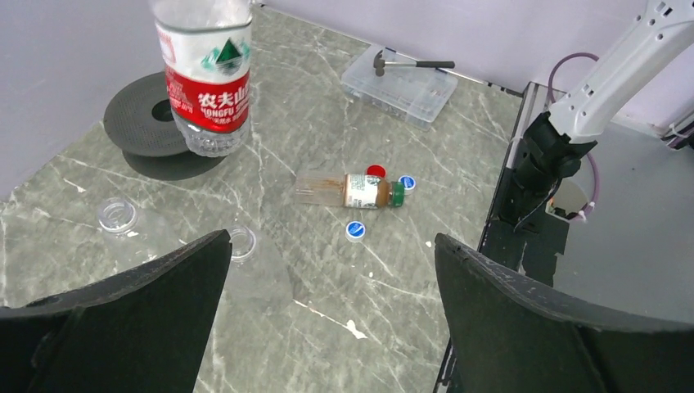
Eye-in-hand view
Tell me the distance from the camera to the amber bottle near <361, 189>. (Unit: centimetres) I'd say 54.4cm.
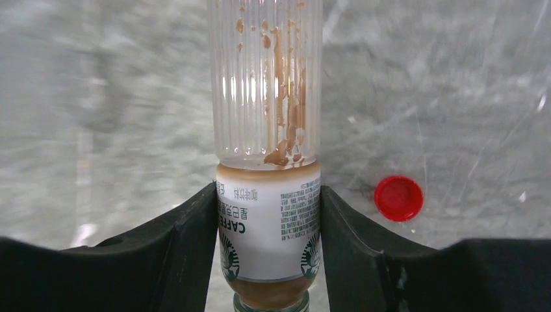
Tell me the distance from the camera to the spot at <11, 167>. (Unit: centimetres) I'd say 24.0cm.
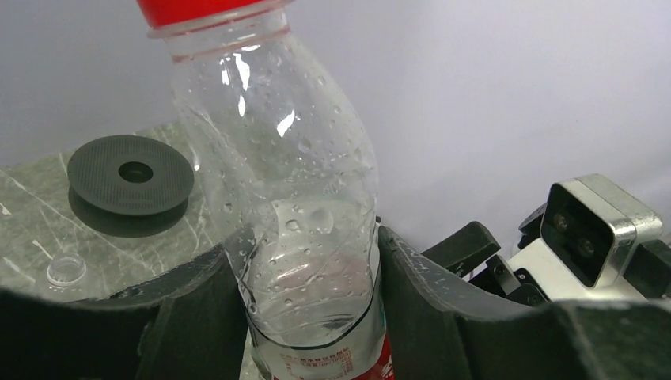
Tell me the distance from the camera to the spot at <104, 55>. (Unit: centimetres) I'd say 59.9cm.
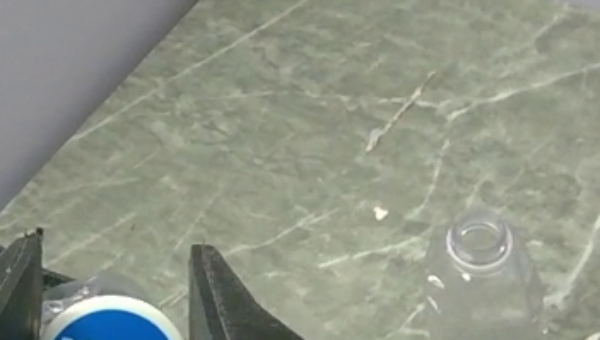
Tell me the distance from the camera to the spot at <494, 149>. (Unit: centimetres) I'd say 66.7cm.
